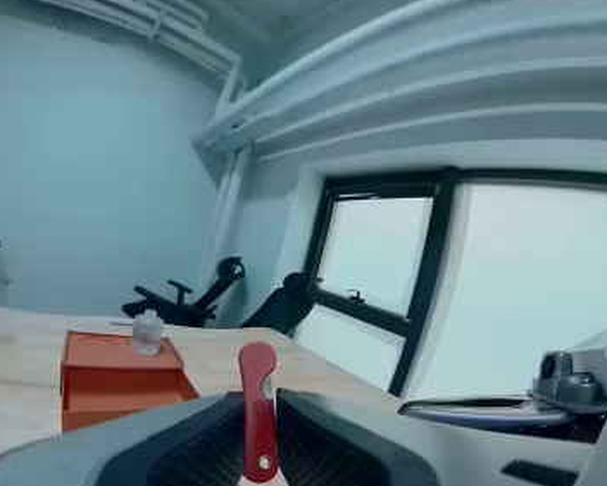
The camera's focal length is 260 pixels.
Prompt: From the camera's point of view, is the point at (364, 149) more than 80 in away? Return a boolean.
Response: false

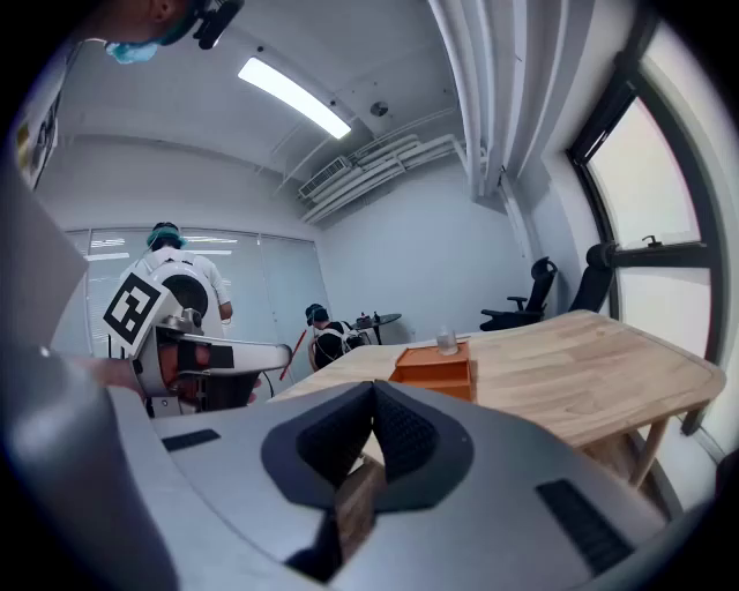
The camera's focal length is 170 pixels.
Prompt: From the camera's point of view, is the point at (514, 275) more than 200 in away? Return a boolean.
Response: false

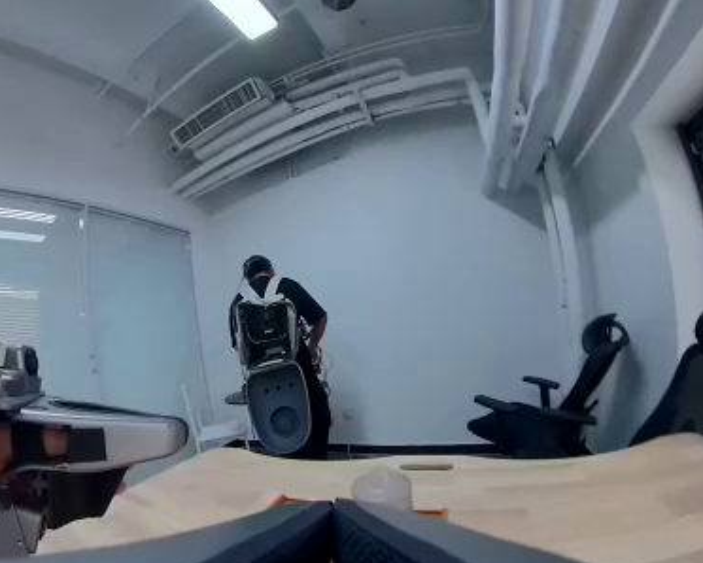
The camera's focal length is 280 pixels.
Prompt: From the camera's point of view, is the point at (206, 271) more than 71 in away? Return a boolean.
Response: true

